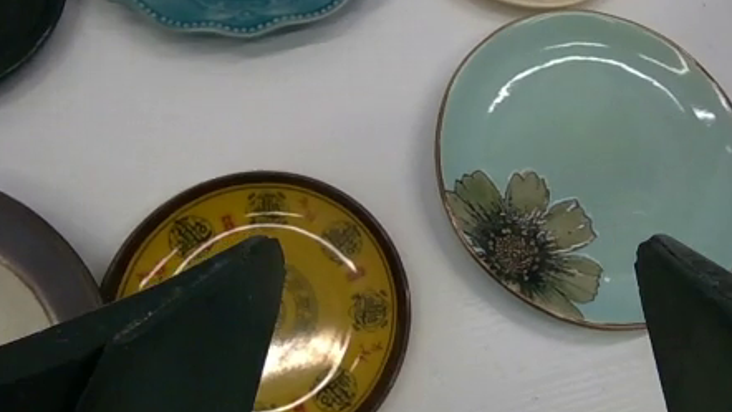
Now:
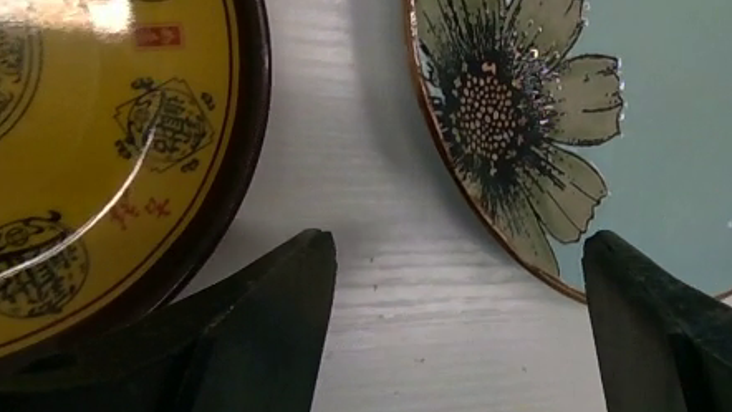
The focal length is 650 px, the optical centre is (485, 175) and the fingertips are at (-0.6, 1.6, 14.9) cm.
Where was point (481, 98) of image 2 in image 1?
[507, 246]
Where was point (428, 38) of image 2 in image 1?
[466, 228]
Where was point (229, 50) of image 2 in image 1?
[384, 268]
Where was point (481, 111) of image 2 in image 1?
[509, 252]
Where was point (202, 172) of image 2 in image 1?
[390, 325]
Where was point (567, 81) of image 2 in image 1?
[553, 221]
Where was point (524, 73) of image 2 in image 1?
[527, 226]
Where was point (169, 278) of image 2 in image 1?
[389, 376]
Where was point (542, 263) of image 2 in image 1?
[571, 315]
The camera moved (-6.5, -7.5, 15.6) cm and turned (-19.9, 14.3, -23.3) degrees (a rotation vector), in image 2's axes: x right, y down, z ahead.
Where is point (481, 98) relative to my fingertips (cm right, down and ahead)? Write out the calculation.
Match in image 1: (507, 246)
Lens distortion: small
Corrected for the turn = (507, 246) rotated by (19.9, -14.3, 23.3) degrees = (360, -10)
Shift in x = 360 − 481 = -121 px
Pixels from centre = 360 − 485 = -125 px
Depth = (focal length × move right − pixels from centre × move ahead) / shift = (650 × (-6.5) − (-125) × 15.6) / (-121) = (-4225 − (-1950)) / (-121) = -2275 / (-121) = 18.8 cm
Right of the camera = (x − centre x) × depth / focal length = (481 − 485) × 18.8 / 650 = -0.1 cm
Down from the camera = (y − centre y) × depth / focal length = (98 − 175) × 18.8 / 650 = -2.2 cm
Offset = (right, down, depth) − fingertips = (-0.1, -2.2, 18.8) − (-0.6, 1.6, 14.9) = (0.5, -3.8, 3.9) cm
Between the fingers? no
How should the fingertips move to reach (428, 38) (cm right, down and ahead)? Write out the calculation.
Match in image 1: (466, 228)
Lens distortion: small
Corrected for the turn = (466, 228) rotated by (19.9, -14.3, 23.3) degrees = (325, -47)
Shift in x = 325 − 428 = -103 px
Pixels from centre = 325 − 485 = -160 px
Depth = (focal length × move right − pixels from centre × move ahead) / shift = (650 × (-6.5) − (-160) × 15.6) / (-103) = (-4225 − (-2496)) / (-103) = -1729 / (-103) = 16.8 cm
Right of the camera = (x − centre x) × depth / focal length = (428 − 485) × 16.8 / 650 = -1.5 cm
Down from the camera = (y − centre y) × depth / focal length = (38 − 175) × 16.8 / 650 = -3.5 cm
Offset = (right, down, depth) − fingertips = (-1.5, -3.5, 16.8) − (-0.6, 1.6, 14.9) = (-0.9, -5.1, 1.9) cm
Between the fingers? no
